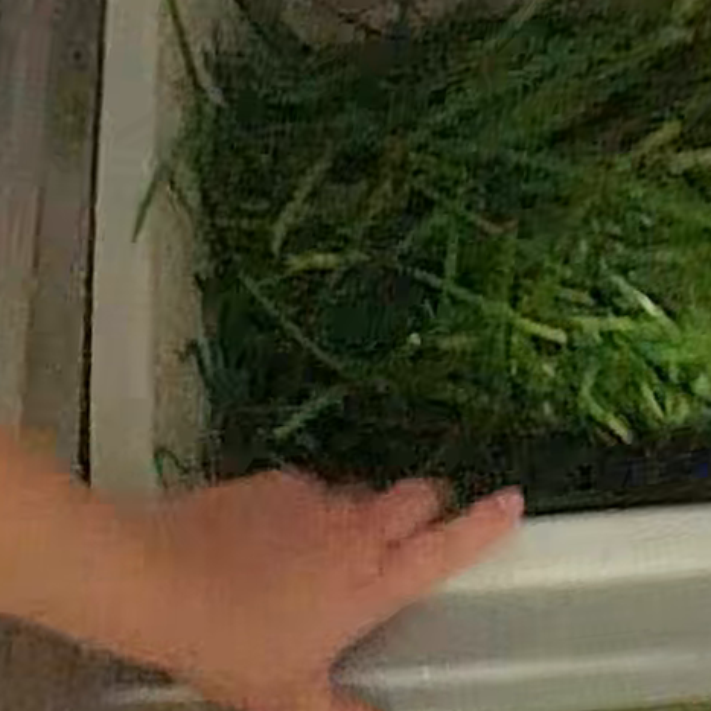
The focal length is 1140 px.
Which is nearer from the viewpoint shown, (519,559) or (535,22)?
(519,559)

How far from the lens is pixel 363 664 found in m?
0.470

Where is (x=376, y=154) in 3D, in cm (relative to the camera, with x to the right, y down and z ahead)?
(1.4, -12.8, 74.2)

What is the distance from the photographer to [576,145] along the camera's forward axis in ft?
2.291

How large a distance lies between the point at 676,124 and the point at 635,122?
0.94 inches

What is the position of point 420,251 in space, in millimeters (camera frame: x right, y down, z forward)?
(40, -63, 708)

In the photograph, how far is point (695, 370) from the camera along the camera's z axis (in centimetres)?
67.8

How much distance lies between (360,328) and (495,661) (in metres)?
0.281

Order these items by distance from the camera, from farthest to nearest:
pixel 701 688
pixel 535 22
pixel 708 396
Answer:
1. pixel 535 22
2. pixel 708 396
3. pixel 701 688

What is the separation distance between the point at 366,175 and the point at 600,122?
14.9 cm

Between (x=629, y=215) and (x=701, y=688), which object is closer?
(x=701, y=688)

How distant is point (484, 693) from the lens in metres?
0.467

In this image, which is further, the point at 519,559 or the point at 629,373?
the point at 629,373

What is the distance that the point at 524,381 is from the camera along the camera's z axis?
0.691m

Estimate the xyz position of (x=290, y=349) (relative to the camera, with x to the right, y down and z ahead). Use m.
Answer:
(-0.040, -0.004, 0.713)

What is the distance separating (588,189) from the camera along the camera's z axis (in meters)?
0.687

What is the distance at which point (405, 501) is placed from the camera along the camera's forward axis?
48.2 centimetres

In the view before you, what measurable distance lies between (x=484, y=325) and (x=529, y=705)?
0.909 feet

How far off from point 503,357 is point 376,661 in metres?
0.267

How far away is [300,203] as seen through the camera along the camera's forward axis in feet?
2.413

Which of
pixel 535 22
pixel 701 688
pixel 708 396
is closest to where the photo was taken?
pixel 701 688

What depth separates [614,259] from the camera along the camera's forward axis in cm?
68.1

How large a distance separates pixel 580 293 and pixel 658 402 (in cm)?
8.1
